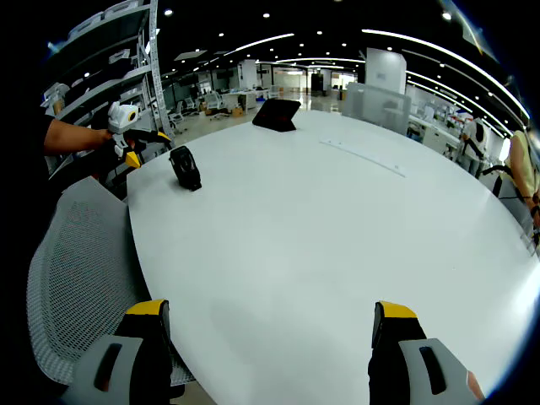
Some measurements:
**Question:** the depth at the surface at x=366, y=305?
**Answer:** 172 millimeters.

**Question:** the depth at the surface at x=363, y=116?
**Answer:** 963 millimeters.

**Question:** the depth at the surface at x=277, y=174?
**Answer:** 381 millimeters.

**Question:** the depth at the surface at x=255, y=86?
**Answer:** 4639 millimeters.

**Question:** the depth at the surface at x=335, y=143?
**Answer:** 510 millimeters.

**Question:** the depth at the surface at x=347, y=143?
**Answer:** 517 millimeters.

